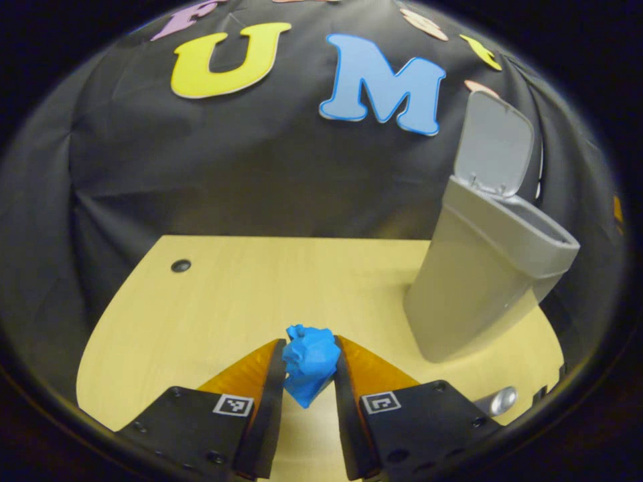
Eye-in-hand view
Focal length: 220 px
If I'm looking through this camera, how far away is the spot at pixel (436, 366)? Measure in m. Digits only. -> 0.320
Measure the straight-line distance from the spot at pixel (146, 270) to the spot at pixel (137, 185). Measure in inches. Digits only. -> 12.4
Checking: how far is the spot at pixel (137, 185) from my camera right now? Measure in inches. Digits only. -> 18.8
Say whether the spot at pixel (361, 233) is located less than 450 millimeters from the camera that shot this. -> No.
